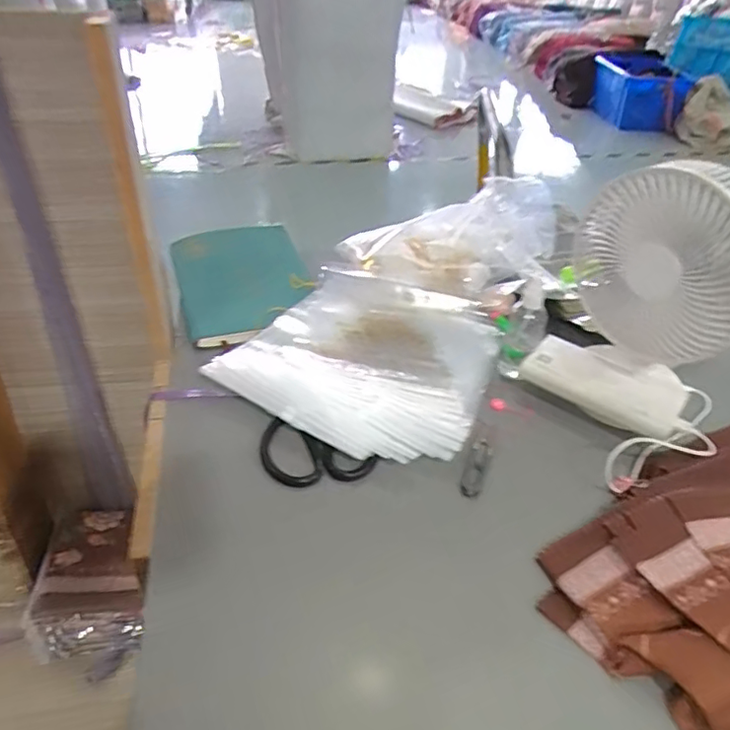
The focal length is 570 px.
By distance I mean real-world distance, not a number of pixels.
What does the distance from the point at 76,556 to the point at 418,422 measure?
1.972 ft

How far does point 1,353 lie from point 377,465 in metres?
0.50

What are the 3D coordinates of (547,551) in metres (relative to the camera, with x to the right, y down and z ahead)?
(0.159, 0.163, 0.496)

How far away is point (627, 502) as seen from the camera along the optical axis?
52.6 centimetres

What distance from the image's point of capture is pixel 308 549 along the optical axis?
0.51m

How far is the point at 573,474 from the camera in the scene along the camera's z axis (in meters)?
0.58

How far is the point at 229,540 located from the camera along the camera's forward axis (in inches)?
19.93

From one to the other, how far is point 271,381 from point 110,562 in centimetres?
45.9

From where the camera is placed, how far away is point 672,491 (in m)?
0.53

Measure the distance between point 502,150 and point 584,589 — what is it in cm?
74.6

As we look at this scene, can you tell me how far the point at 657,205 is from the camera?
1.686 ft

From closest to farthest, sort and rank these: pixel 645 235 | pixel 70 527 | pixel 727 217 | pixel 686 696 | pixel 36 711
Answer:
1. pixel 686 696
2. pixel 727 217
3. pixel 645 235
4. pixel 36 711
5. pixel 70 527

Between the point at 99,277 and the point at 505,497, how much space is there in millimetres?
521

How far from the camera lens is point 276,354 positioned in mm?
657

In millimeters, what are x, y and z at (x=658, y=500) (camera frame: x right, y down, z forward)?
(269, 124, 521)

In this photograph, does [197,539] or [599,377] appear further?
[599,377]

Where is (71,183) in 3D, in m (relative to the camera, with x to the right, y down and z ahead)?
(-0.308, -0.190, 0.597)

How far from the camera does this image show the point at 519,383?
27.03 inches

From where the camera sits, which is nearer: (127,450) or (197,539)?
(197,539)

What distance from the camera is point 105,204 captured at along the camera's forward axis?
0.61 m

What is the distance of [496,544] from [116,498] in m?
0.66

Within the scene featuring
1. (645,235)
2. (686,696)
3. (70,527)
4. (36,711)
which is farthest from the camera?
(70,527)

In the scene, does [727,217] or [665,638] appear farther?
[727,217]
